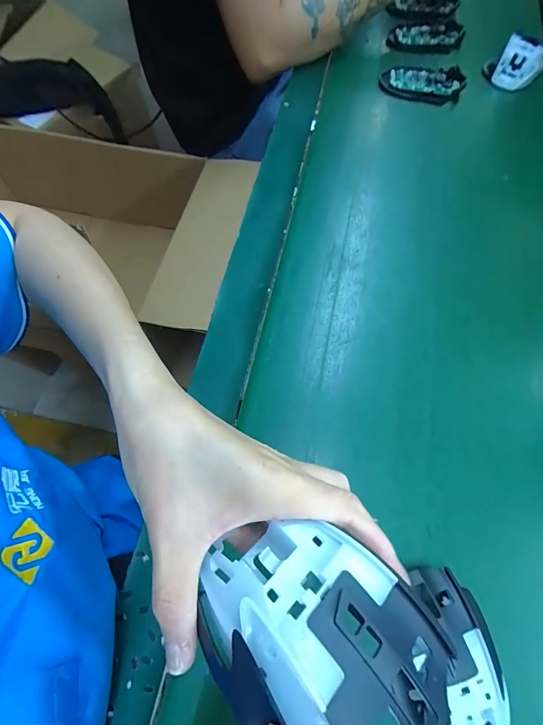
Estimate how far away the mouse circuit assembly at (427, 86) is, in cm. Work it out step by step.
Endpoints: (379, 85), (465, 85)
Real span ≈ 12.4 cm
Span in the image = 465 − 379 = 86 px
Focal length ≈ 360 px
Distance = focal length × real span / span in the image = 360 × 12.4 / 86 = 51.9 cm
